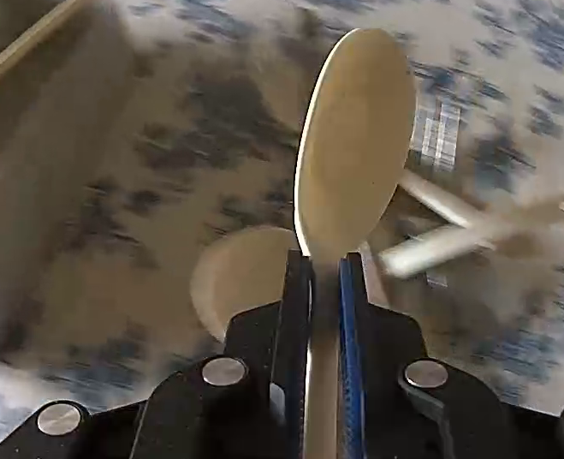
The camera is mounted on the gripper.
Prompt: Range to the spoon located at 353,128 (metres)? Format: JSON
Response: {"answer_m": 0.138}

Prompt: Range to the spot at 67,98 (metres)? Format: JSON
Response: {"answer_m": 0.234}

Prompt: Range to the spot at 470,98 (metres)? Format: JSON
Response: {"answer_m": 0.261}

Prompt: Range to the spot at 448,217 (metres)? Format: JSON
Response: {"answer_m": 0.223}

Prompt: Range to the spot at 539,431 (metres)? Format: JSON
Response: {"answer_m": 0.072}

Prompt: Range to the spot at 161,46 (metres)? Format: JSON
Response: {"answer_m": 0.308}

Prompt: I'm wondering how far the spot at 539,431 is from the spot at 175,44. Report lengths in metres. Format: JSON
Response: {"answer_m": 0.296}

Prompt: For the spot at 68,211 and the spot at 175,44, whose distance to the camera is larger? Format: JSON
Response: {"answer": "spot at 175,44"}

